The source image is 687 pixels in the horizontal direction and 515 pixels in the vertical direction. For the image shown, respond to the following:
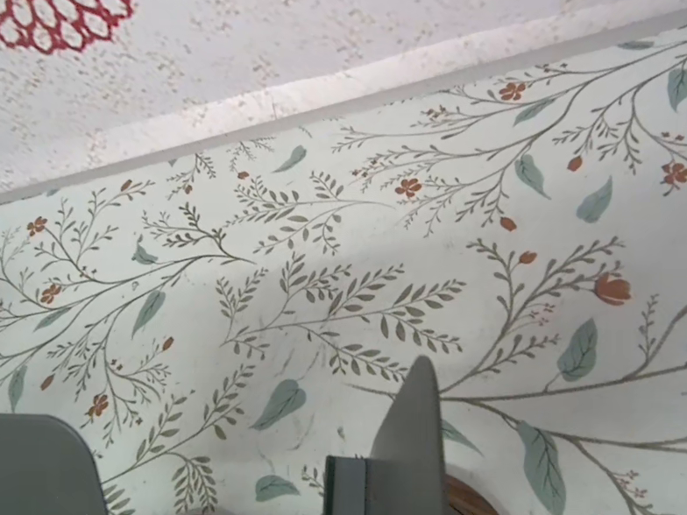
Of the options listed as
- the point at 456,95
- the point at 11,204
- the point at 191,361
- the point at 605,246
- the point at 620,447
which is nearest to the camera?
the point at 620,447

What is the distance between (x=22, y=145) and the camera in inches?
19.78

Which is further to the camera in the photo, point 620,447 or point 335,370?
point 335,370

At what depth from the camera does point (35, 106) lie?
473 mm

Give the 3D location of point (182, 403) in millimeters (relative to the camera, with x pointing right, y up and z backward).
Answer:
(-91, -76, -332)

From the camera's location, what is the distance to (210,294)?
14.49 inches

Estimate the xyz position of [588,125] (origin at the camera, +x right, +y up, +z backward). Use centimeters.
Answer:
(14.4, 7.3, -34.9)

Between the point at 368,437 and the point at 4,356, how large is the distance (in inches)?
10.41

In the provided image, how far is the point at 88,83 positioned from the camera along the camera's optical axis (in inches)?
17.97

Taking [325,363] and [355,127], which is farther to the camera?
[355,127]

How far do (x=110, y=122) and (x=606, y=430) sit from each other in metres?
0.42

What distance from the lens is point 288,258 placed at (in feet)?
1.20

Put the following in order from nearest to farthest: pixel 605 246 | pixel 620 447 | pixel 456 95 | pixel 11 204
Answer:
pixel 620 447
pixel 605 246
pixel 456 95
pixel 11 204

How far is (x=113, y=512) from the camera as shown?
1.013 feet

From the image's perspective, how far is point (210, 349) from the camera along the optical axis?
34.6 cm

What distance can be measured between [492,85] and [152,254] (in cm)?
25.5

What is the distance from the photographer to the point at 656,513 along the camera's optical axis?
0.785 feet

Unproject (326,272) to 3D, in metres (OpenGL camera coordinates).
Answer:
(-0.011, -0.007, -0.350)

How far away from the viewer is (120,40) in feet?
1.40

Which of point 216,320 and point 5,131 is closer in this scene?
point 216,320

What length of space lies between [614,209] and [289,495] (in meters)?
0.21

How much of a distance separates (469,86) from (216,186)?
18.9 centimetres
